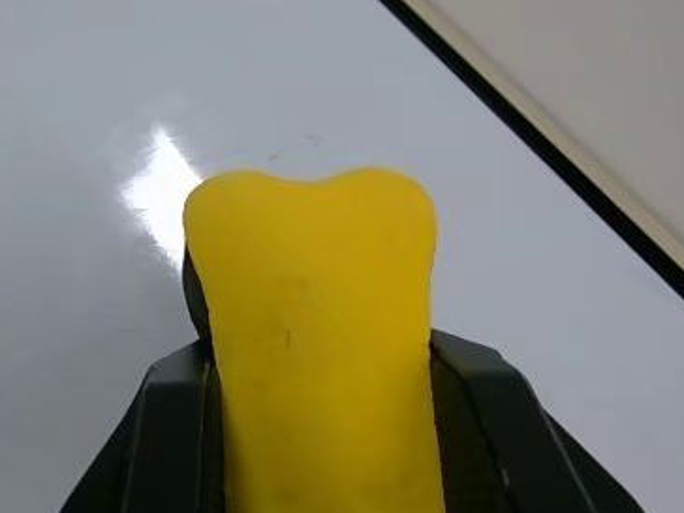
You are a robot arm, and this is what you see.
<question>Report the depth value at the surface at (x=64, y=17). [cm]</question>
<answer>19.4 cm or so.</answer>
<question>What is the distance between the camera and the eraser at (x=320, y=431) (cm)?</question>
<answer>8.5 cm from the camera.</answer>
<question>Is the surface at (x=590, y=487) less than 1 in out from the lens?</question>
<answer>no</answer>
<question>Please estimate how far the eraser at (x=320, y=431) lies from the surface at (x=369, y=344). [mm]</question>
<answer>~13 mm</answer>
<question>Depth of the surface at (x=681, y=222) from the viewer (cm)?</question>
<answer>It's 18.2 cm away.</answer>
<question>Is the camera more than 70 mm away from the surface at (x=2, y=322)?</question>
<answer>yes</answer>
